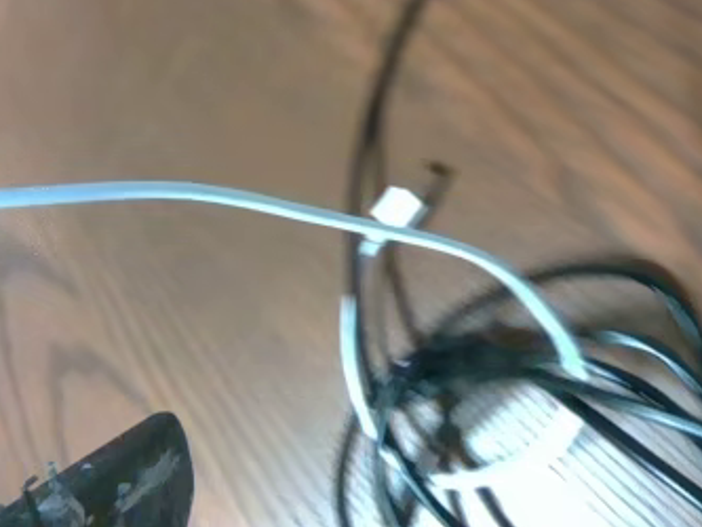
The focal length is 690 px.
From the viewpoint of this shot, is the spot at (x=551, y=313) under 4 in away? no
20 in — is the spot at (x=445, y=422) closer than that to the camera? yes
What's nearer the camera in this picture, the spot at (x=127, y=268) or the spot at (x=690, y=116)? the spot at (x=690, y=116)
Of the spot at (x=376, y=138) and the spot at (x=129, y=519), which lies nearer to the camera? the spot at (x=129, y=519)
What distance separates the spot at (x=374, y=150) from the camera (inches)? approx. 10.8 in
